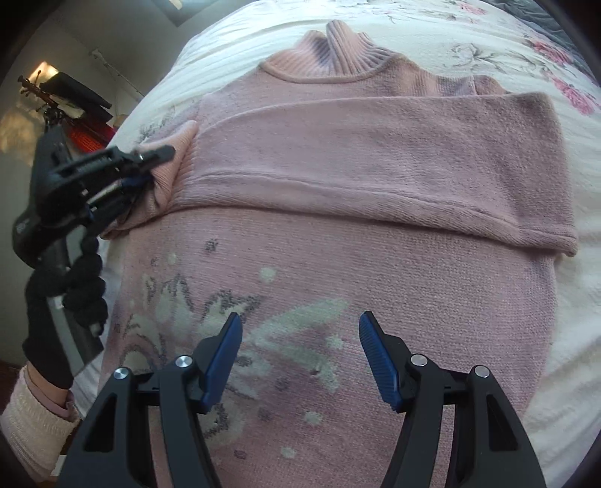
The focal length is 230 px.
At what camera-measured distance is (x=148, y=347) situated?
176 millimetres

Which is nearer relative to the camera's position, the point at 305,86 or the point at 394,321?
the point at 394,321

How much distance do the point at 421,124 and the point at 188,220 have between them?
0.23m

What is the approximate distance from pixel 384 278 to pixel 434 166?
9.3 cm

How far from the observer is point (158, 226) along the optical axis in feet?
0.72

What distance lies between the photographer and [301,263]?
16.7 centimetres

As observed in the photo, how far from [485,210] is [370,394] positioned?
0.497 feet

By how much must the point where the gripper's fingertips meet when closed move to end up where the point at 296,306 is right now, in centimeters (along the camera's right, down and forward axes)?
(-0.4, 0.0, 3.2)

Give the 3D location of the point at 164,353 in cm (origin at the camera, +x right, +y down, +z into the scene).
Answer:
(-12.5, 9.1, 16.9)

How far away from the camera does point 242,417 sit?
0.15 metres

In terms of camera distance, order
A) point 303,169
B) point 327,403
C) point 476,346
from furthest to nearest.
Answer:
point 303,169 > point 327,403 > point 476,346

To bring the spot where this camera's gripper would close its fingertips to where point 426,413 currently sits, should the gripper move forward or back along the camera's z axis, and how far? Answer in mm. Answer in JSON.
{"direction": "back", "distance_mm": 81}

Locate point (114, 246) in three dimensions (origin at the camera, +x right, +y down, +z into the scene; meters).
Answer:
(-0.277, -0.012, 0.258)

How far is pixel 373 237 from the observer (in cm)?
15.5

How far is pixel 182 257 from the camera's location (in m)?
0.19

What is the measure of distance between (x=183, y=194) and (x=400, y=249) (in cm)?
21.2

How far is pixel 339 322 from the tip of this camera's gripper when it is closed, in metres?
0.03

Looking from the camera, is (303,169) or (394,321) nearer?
(394,321)

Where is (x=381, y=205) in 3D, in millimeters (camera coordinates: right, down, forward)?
(58, -36, 156)

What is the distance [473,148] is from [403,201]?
0.08 metres

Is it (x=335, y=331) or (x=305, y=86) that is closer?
(x=335, y=331)

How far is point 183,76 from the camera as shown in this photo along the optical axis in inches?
13.52

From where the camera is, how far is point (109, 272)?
9.69 inches

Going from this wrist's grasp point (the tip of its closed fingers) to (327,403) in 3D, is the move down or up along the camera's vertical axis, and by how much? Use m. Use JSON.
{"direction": "down", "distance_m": 0.067}

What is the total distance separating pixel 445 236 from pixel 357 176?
80 mm

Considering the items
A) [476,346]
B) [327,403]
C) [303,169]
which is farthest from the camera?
[303,169]

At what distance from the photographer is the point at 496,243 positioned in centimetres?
11.7
